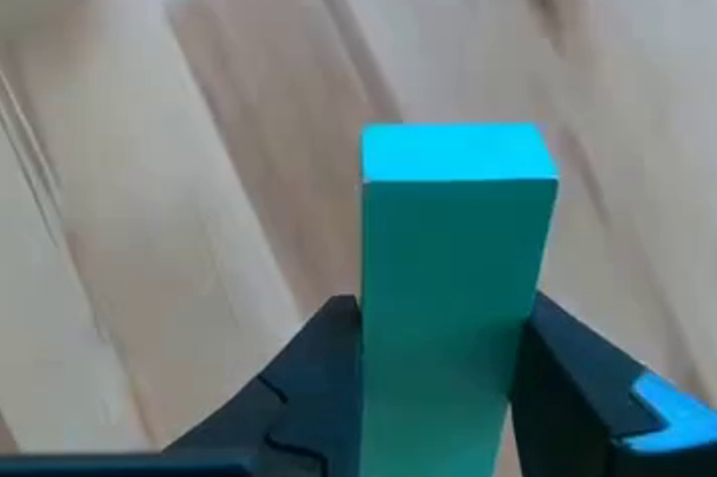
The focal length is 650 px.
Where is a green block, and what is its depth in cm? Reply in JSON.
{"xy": [460, 178], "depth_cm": 7.9}
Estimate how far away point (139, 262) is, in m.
0.165
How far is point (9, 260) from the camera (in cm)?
16.9
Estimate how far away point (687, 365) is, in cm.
15.4
